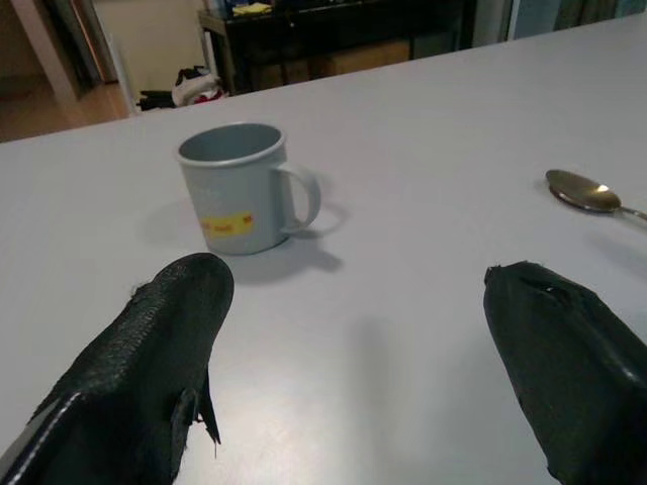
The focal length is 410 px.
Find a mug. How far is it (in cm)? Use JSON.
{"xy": [238, 186], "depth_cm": 26.8}
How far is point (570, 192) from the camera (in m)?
0.320
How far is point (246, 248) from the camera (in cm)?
29.9
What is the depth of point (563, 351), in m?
0.073
